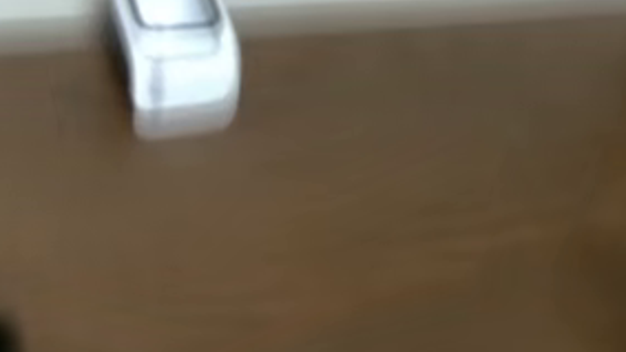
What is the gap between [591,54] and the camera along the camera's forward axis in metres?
0.844

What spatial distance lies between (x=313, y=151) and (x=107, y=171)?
0.164 metres

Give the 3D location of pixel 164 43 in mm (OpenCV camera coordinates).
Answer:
(-112, -101, 540)

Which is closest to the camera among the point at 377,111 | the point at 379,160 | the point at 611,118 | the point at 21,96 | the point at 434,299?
the point at 434,299

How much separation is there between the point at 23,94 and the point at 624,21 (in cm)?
76.5

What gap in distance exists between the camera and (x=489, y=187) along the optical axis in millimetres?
617

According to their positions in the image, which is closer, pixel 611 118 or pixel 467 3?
pixel 611 118

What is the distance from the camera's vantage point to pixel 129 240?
483 mm

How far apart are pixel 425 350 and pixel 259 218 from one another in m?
0.147

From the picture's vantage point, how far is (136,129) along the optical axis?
557 mm

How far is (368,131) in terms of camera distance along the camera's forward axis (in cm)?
62.8

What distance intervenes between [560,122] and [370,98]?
0.674 feet

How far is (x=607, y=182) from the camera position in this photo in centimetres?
66.2

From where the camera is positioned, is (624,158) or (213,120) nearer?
(213,120)

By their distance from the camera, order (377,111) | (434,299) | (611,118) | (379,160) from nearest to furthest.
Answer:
(434,299)
(379,160)
(377,111)
(611,118)

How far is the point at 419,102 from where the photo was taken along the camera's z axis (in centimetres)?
68.0

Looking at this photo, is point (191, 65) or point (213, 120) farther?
point (213, 120)

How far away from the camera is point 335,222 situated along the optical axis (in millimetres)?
541

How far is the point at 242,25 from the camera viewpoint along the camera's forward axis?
702mm

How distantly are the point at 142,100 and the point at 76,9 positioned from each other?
0.449 feet

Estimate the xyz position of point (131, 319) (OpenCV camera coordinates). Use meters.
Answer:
(-0.108, 0.085, 0.443)

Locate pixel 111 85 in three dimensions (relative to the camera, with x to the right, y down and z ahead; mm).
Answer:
(-164, -75, 586)

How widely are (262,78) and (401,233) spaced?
19.7 cm
